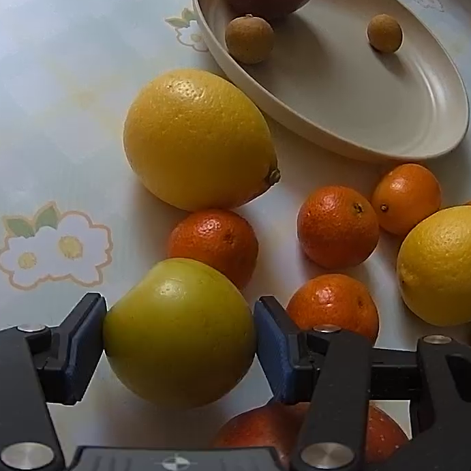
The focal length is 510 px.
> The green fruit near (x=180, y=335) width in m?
0.042 metres.
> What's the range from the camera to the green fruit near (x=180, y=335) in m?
0.128 metres.
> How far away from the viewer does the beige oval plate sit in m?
0.299 metres.
